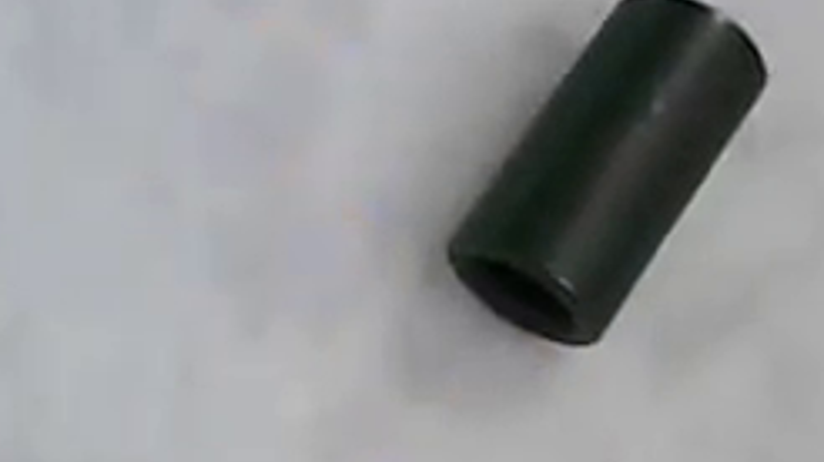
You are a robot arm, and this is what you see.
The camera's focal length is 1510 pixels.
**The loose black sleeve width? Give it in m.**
0.018 metres

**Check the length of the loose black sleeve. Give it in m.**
0.039 metres

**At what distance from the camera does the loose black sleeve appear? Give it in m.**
0.155 metres

